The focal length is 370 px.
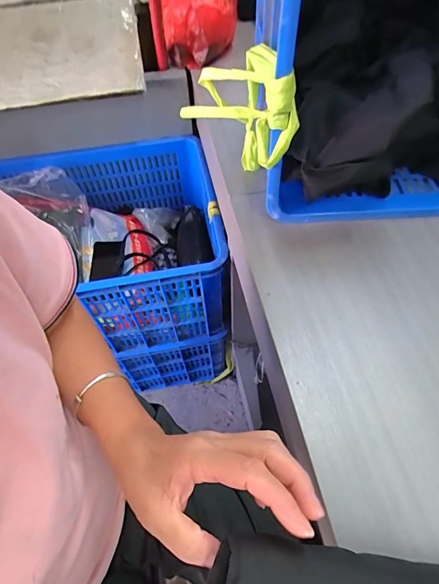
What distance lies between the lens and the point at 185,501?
0.25 meters

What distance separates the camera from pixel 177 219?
1083mm

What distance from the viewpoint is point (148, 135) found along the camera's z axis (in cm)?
88.6

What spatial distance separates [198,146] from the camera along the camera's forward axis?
35.88 inches

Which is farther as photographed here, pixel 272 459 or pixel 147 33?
pixel 147 33

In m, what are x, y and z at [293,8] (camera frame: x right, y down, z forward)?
(0.067, -0.257, 0.353)

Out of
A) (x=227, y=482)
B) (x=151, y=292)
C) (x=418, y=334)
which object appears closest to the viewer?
(x=227, y=482)

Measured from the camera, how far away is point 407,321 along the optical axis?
1.566ft

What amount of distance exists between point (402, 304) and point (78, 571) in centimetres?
48.2

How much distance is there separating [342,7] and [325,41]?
0.134 feet

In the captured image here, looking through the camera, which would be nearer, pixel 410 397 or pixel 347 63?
pixel 410 397

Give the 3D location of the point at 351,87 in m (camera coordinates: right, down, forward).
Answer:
(0.167, -0.257, 0.483)

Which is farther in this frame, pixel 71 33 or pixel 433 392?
pixel 71 33

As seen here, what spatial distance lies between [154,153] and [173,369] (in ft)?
1.92

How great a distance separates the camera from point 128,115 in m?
0.87

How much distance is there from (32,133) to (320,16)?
63.6 centimetres

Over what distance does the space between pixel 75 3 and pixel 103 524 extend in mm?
1113

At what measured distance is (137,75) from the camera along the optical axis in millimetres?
789

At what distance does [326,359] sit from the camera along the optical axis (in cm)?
45.5

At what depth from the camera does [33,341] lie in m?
0.31

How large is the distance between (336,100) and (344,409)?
388 millimetres

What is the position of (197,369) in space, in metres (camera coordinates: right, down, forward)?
(-0.068, 0.237, 1.117)

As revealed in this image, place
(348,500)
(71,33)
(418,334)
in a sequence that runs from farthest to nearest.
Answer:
(71,33), (418,334), (348,500)
